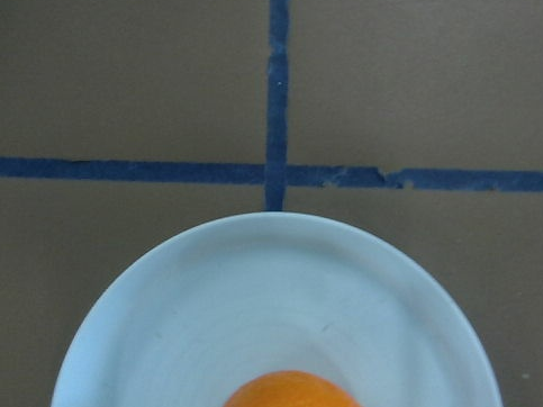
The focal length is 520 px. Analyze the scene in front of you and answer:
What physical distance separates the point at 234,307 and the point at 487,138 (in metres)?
0.139

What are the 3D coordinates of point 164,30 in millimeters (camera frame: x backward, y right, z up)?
(-248, -52, 84)

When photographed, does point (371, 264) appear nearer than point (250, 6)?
Yes

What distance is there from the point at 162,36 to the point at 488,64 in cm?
15.6

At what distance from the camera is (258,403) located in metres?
0.207

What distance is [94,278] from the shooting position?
241mm

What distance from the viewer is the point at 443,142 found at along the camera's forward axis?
243mm

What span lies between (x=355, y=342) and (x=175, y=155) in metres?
0.118

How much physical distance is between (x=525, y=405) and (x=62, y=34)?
0.900ft

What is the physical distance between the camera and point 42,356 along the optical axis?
0.239 metres

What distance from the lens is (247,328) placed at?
0.233 meters

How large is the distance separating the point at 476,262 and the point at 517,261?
0.019m

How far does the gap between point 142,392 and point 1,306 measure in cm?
7.8

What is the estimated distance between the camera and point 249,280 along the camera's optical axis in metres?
0.232

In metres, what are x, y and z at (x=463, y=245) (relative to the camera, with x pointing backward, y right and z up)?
(-0.239, 0.087, -0.019)

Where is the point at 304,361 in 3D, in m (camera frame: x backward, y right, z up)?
(-0.233, 0.014, -0.069)

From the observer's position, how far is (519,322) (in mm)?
237

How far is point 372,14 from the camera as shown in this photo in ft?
0.812

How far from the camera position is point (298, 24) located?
0.813 feet
